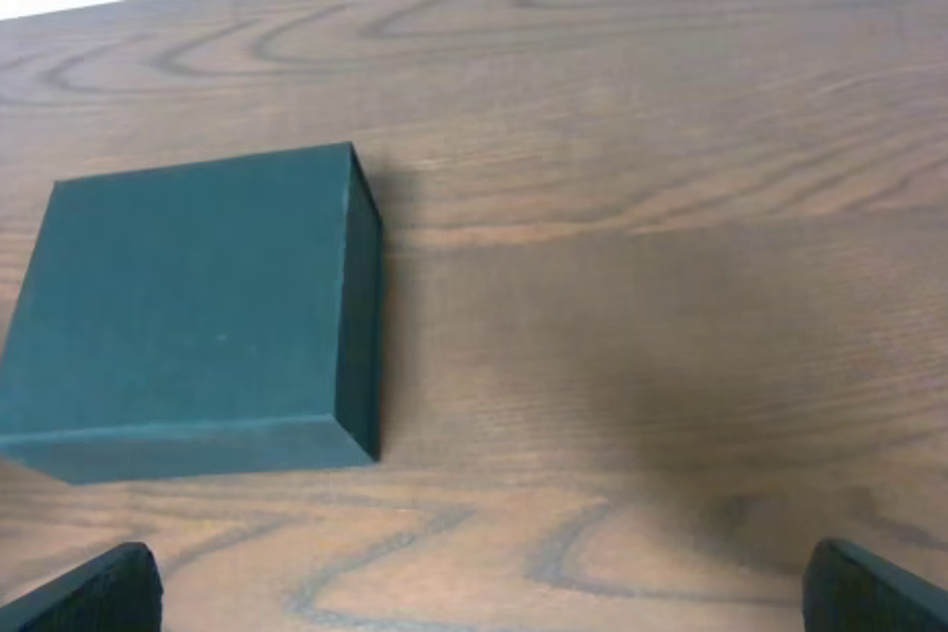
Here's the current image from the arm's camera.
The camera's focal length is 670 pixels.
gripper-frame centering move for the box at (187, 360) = 0.152 m left, 0.080 m down
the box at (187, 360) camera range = 0.352 m
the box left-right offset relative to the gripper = 0.152 m left
